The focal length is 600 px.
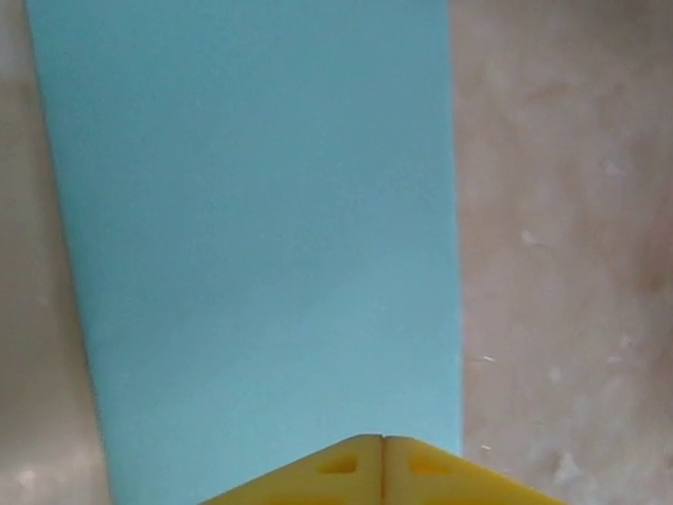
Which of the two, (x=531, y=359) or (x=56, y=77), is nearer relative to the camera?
(x=56, y=77)

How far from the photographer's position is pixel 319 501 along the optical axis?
7.2cm

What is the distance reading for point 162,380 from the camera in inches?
4.87

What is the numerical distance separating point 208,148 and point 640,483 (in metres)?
0.249

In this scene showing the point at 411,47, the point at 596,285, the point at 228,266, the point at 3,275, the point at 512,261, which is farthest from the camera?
the point at 596,285

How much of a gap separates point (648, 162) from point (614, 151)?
0.086ft

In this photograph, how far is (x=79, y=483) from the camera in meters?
0.117

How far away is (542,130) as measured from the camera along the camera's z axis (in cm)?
18.5

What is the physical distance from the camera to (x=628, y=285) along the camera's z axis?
0.230m

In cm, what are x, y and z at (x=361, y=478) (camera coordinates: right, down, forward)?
(0.3, 2.9, 7.6)

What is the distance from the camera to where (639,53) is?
0.696ft

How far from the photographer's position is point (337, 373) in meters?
0.150

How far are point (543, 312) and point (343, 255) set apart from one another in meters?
0.089

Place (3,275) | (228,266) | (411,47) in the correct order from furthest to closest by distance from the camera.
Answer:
(411,47) > (228,266) > (3,275)

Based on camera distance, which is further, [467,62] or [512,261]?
[512,261]

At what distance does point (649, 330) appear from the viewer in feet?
0.807

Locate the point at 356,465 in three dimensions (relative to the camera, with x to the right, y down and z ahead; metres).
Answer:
(0.003, 0.029, 0.081)

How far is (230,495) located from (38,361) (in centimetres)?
5.5

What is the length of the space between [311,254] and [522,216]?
79 mm

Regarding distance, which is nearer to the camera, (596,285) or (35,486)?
(35,486)

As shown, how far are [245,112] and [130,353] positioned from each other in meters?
0.054

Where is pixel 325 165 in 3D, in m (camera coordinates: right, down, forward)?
(-0.002, -0.020, 0.140)

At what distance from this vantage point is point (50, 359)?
0.111m
